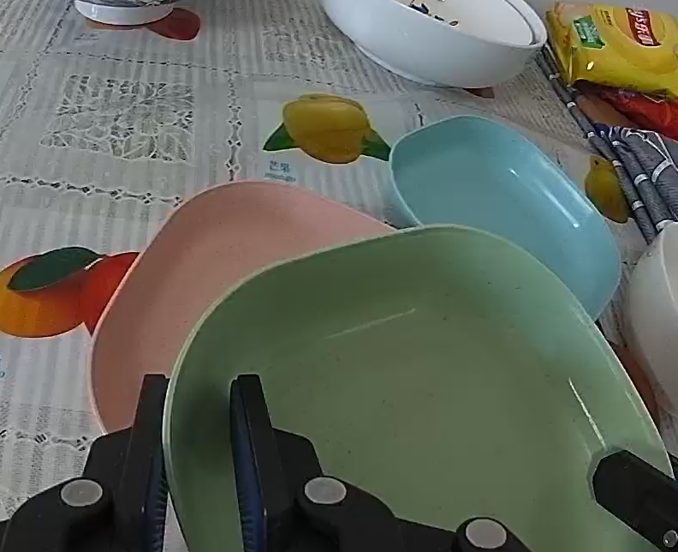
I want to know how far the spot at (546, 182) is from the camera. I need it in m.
Estimated at 0.326 metres.
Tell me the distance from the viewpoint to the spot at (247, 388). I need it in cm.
Close to 11.0 centimetres.
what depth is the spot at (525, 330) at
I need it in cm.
Depth: 17.3 centimetres.
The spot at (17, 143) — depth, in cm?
Roughly 22.9 centimetres.
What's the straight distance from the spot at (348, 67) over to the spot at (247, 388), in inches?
12.1 inches or so.
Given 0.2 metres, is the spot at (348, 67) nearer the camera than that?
Nope
